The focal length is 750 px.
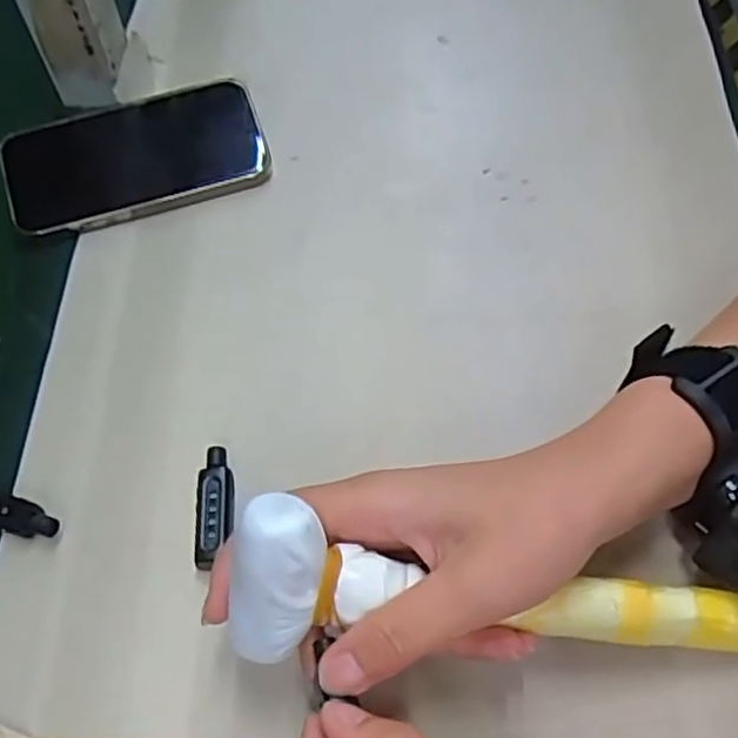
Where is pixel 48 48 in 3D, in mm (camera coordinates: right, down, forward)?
(-185, -182, 450)

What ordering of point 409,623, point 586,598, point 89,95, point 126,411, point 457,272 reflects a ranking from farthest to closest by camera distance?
point 89,95, point 457,272, point 126,411, point 586,598, point 409,623

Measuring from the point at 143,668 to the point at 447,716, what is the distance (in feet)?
0.414

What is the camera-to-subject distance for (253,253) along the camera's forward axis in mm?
422

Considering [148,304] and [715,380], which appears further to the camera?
[148,304]

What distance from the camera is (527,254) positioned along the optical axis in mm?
414

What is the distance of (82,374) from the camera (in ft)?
1.267

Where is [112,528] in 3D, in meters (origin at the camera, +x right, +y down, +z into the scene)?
(-0.117, 0.072, 0.330)

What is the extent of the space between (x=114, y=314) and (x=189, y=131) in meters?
0.125

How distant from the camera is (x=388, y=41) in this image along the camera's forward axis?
0.513m

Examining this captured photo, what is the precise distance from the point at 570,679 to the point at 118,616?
19.0cm

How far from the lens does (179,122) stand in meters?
0.461

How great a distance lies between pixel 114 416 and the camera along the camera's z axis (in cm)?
37.0

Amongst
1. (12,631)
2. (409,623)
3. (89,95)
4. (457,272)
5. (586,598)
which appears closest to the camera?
(409,623)

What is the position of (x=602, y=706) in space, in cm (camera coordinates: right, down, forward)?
(9.2, 13.3, 28.6)

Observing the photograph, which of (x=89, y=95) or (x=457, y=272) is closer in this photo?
(x=457, y=272)

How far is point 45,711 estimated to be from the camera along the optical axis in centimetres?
28.7

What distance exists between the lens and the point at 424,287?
1.338ft

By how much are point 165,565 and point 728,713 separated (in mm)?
237

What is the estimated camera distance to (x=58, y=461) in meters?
0.351

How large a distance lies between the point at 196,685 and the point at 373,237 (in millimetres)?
250

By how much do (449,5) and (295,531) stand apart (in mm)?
411

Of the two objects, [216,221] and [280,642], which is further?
[216,221]
